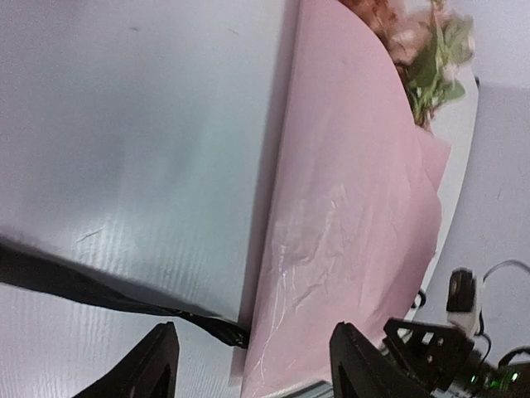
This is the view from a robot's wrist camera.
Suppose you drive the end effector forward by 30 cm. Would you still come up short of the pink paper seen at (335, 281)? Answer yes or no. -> no
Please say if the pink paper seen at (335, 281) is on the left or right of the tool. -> right
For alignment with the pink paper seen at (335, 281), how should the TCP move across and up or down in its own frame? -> right: 7.3 cm, down: 9.6 cm
